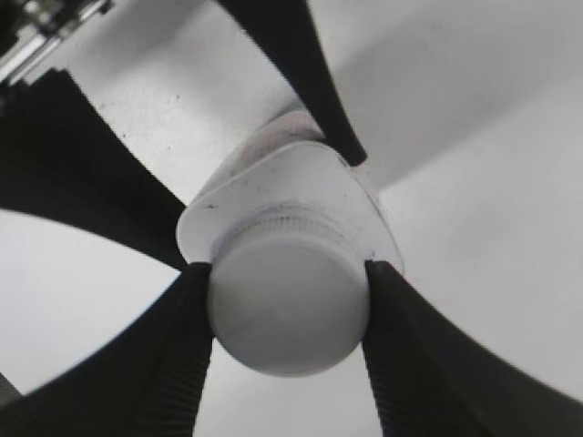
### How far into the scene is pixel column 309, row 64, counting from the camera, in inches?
Maybe 4.1 inches.

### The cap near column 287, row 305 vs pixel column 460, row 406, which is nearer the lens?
I'd say pixel column 460, row 406.

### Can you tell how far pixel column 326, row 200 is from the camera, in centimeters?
Maybe 11.5 centimeters.

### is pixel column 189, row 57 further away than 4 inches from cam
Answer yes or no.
yes

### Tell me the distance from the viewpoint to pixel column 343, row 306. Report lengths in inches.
About 3.9 inches from the camera.

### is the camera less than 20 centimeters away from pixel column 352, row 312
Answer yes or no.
yes

